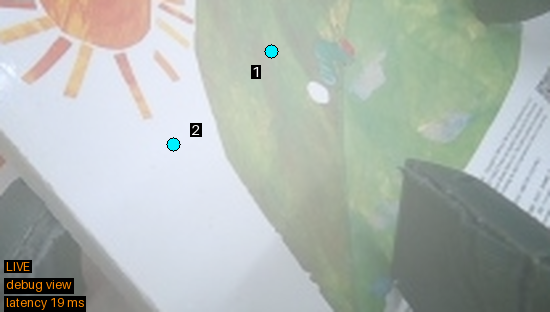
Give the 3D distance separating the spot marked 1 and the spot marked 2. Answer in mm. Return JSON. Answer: {"value_mm": 29}
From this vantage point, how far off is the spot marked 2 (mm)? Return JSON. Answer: {"value_mm": 83}
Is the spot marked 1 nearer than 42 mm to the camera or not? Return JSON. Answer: {"value": false}
